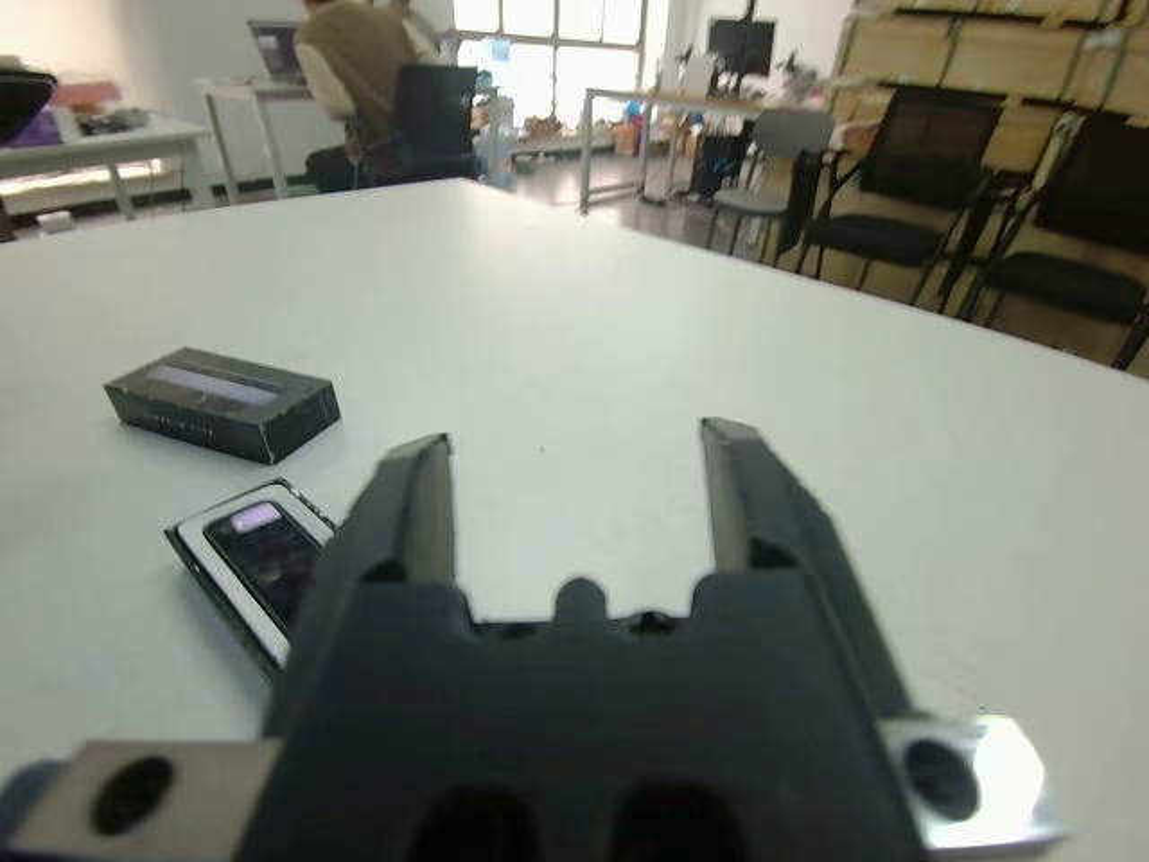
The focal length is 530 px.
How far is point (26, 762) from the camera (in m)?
0.160
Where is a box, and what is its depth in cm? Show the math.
Location: (248, 412)
Edge pixels: (117, 380), (323, 428)
Size in the image = √((323 - 117)² + (428 - 380)²) = 212 px
Physical size ≈ 12.0 cm
Depth = focal length · physical size / size in the image = 530 · 12.0 / 212 = 30.0 cm
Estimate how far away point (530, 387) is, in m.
0.376
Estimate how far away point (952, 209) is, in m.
1.962
